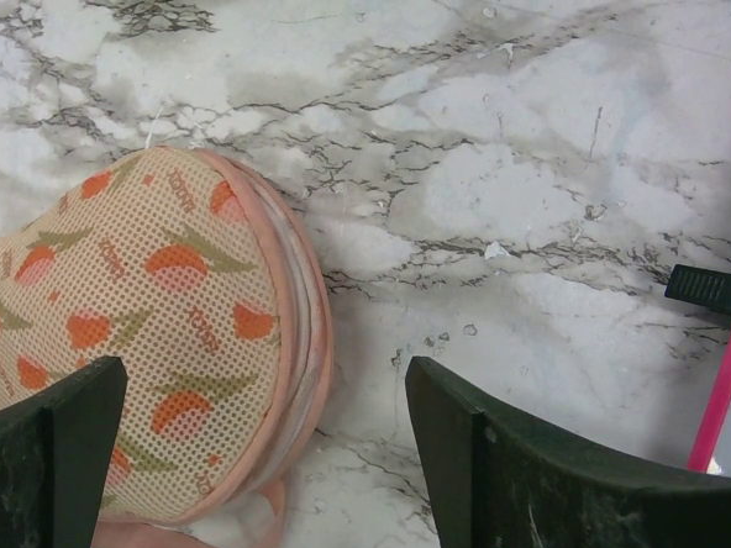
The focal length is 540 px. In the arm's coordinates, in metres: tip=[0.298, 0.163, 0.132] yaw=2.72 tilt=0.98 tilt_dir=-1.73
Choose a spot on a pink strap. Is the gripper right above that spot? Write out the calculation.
Pink strap: pixel (150, 546)
Where the gripper would land: (357, 349)
Error right in the picture ≈ -0.117 m
Error up in the picture ≈ -0.110 m
Picture right, in the arm's axes = (cos(yaw), sin(yaw)) = (cos(2.72), sin(2.72)) = (-0.912, 0.409)
Picture up, in the arm's axes = (-sin(yaw), cos(yaw)) = (-0.409, -0.912)
Move = error right × picture right + error up × picture up = -0.117 × (-0.912, 0.409) + (-0.110) × (-0.409, -0.912) = (0.152, 0.052) m
Target = tip + move = (0.298, 0.163) + (0.152, 0.052) = (0.450, 0.215) m
Distance to move = √(0.152² + 0.052²) = 0.161 m
Lined up (within 0.02 m)? 0.161 ≥ 0.02, so no
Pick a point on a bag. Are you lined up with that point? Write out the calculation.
Bag: pixel (161, 274)
Where the gripper would land: (357, 349)
Error right in the picture ≈ -0.080 m
Error up in the picture ≈ 0.034 m
Picture right, in the arm's axes = (cos(yaw), sin(yaw)) = (cos(2.72), sin(2.72)) = (-0.912, 0.409)
Picture up, in the arm's axes = (-sin(yaw), cos(yaw)) = (-0.409, -0.912)
Move = error right × picture right + error up × picture up = -0.080 × (-0.912, 0.409) + 0.034 × (-0.409, -0.912) = (0.059, -0.064) m
Target = tip + move = (0.298, 0.163) + (0.059, -0.064) = (0.357, 0.099) m
Distance to move = √(0.059² + (-0.064)²) = 0.087 m
Lined up (within 0.02 m)? 0.087 ≥ 0.02, so no
